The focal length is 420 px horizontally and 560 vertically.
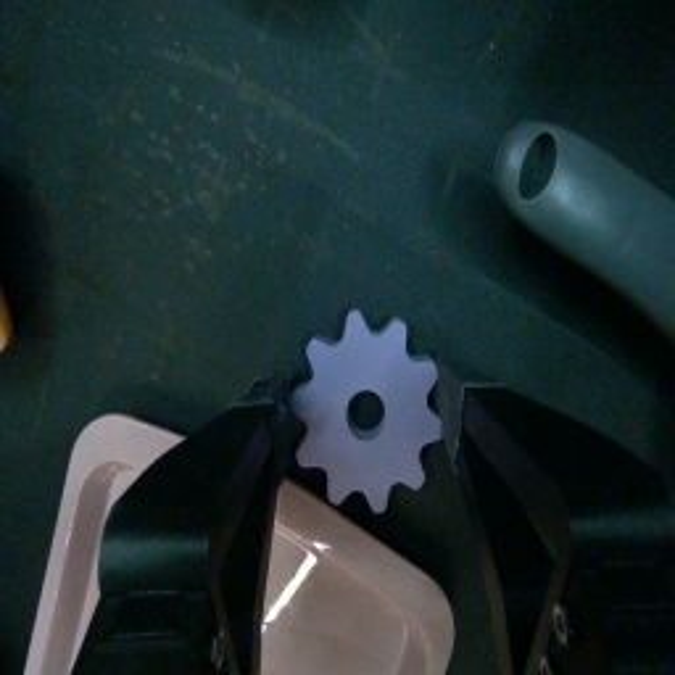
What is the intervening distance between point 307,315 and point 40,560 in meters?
0.137

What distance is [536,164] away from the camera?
0.340 feet

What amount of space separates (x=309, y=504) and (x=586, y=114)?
13.5cm

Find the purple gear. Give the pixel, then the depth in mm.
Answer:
(367, 415), 150 mm

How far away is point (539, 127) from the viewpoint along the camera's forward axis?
0.102m

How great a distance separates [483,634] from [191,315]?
14.3 cm

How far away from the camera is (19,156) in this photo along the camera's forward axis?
152 millimetres

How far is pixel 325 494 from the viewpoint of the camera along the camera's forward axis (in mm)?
153

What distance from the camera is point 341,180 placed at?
0.471 feet

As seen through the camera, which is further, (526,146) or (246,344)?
(246,344)

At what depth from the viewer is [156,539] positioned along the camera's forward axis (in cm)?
7.1

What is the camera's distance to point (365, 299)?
5.80 inches

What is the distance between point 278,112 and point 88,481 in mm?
123

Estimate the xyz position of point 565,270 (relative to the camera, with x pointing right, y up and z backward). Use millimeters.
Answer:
(77, 17, -140)

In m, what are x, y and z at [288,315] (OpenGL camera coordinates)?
(-0.018, 0.006, -0.150)

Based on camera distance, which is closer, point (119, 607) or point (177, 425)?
point (119, 607)

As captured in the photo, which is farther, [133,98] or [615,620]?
[133,98]

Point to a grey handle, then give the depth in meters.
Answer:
[594, 199], 0.102 meters

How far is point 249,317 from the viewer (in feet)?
0.498
